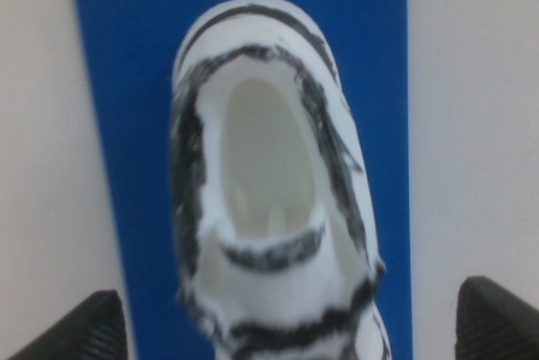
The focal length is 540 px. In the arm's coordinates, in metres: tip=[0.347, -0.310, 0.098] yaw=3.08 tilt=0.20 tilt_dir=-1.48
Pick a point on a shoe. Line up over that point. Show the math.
Shoe: at (280, 266)
Where the gripper would land: (294, 329)
Gap right in the image ≈ -0.003 m
Gap up in the image ≈ 0.014 m
Image right, in the arm's axes = (cos(yaw), sin(yaw)) = (cos(3.08), sin(3.08)) = (-0.998, 0.062)
Image up, in the arm's axes = (-sin(yaw), cos(yaw)) = (-0.062, -0.998)
Move = gap right × image right + gap up × image up = -0.003 × (-0.998, 0.062) + 0.014 × (-0.062, -0.998) = (0.002, -0.014) m
Goal = tip + move = (0.347, -0.310) + (0.002, -0.014) = (0.349, -0.324) m
Length of the move = √(0.002² + (-0.014)²) = 0.014 m
Lined up before moving (within 0.02 m)? 0.014 < 0.02, so yes
